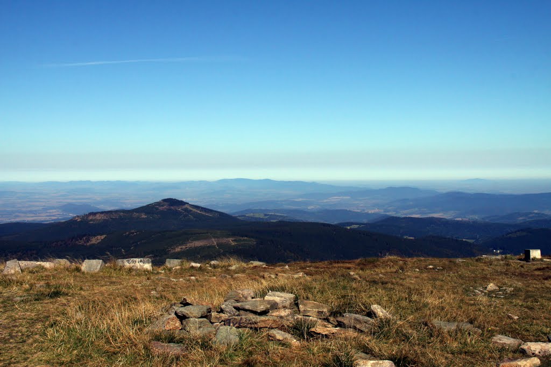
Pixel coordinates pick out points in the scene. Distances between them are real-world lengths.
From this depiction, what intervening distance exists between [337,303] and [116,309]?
5.53m

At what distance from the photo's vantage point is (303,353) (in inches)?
250

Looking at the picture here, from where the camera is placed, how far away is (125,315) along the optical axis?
8.15 meters

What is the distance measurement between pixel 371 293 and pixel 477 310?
2.84 meters

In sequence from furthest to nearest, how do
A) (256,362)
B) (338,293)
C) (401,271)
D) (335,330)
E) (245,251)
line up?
(245,251)
(401,271)
(338,293)
(335,330)
(256,362)

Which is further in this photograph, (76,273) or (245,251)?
(245,251)

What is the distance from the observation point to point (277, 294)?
998cm

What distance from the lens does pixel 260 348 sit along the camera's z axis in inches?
259

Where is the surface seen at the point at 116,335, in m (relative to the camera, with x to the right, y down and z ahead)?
(-3.10, 2.97, 7.08)

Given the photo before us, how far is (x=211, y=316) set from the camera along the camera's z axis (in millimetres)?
8422

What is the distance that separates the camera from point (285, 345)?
6805mm

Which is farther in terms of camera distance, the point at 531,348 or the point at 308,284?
the point at 308,284

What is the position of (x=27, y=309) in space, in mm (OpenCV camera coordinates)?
(-6146, 3137, 9008)

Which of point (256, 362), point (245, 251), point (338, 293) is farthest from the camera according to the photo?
point (245, 251)

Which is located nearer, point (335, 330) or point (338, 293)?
point (335, 330)

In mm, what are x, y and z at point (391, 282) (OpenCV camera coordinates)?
(4601, 3911, 14344)

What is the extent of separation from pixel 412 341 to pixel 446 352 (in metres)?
0.62

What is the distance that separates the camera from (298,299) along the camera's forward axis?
9.68 metres

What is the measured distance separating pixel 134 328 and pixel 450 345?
637 cm

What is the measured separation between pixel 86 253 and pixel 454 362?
81.6 metres

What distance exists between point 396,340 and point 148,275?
11.4 meters

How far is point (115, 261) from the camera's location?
17875mm

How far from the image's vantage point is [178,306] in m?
8.97
